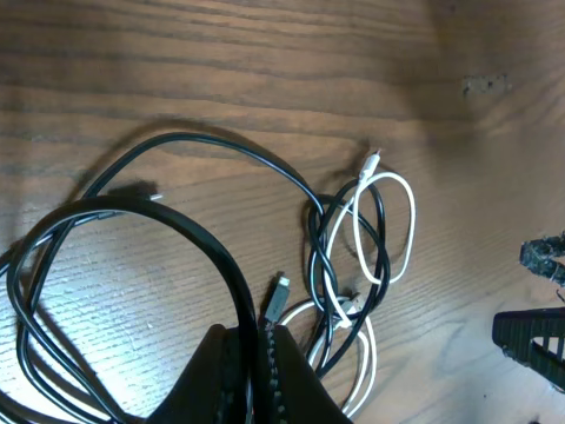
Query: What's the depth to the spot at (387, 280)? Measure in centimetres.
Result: 29.2 cm
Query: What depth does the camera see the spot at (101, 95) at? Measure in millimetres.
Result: 169 mm
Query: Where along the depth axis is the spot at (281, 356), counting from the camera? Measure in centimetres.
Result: 7.5 cm
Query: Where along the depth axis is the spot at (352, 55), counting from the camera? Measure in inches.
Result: 10.1 in
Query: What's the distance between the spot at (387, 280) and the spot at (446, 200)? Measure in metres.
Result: 0.103 m
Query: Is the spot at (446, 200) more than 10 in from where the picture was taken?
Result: Yes
